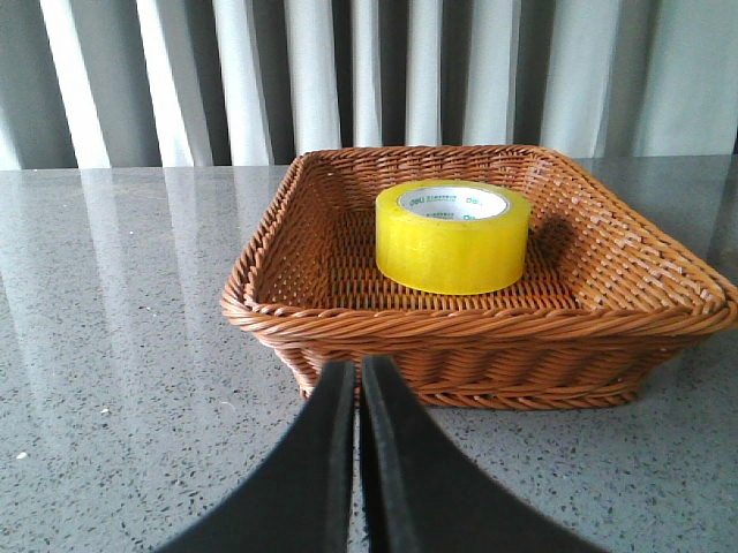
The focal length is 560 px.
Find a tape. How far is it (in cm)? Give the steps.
Location: (452, 236)
Edge pixels: (376, 237), (526, 237)
Size in the image = 526 - 376 = 150 px
Physical size ≈ 10.6 cm
Distance from the camera = focal length × physical size / size in the image = 560 × 10.6 / 150 = 39.6 cm
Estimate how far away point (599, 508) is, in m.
0.238
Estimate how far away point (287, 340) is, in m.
0.256
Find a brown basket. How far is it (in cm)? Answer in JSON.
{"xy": [611, 296], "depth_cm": 34.3}
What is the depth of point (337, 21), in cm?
71.1
